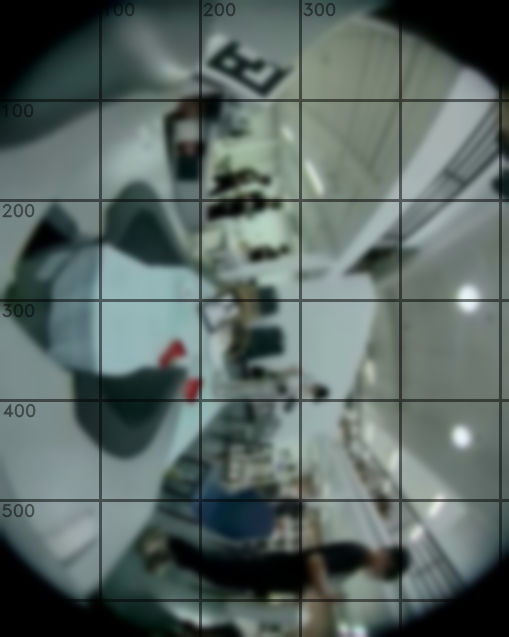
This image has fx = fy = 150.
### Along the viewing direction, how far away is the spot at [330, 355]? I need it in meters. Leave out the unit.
3.16

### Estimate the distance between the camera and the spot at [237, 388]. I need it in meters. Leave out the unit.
0.66

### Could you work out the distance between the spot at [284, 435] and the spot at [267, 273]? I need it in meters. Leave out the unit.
3.78

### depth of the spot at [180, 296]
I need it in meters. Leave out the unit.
0.49

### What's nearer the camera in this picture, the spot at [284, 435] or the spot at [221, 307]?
spot at [221, 307]

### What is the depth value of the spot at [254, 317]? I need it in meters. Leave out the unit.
2.72

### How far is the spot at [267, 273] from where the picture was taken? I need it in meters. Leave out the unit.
2.85

